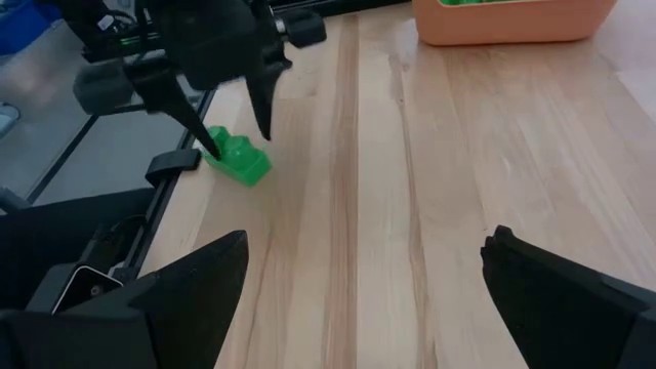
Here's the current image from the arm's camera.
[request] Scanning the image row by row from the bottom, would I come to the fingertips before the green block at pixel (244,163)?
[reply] Yes
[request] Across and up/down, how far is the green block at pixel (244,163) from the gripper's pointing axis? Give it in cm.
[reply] Left: 8.5 cm; down: 2.6 cm
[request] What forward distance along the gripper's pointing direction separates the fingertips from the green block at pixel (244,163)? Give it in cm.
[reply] Around 18.1 cm
